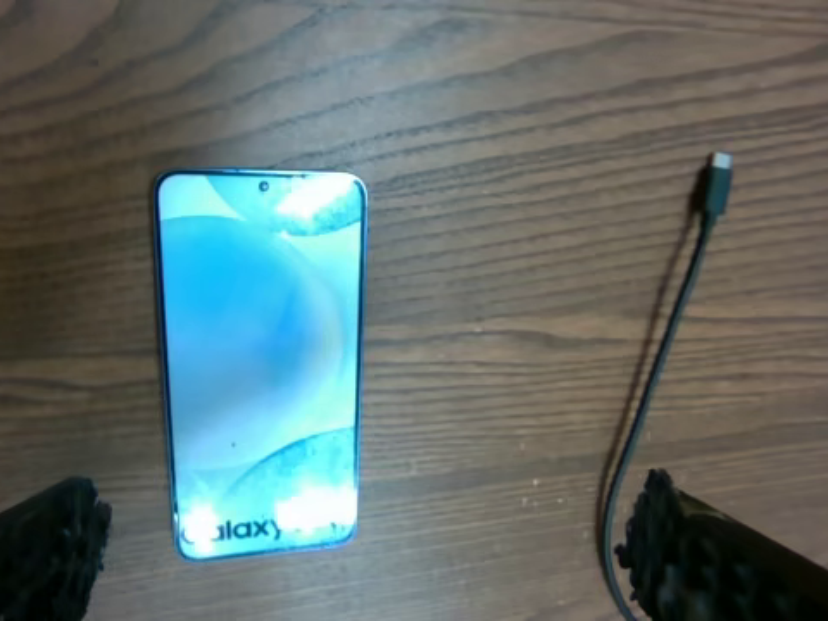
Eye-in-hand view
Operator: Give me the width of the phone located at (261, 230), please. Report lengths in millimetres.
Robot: approx. 75 millimetres
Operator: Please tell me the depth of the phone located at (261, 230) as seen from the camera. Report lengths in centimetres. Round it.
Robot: approx. 20 centimetres
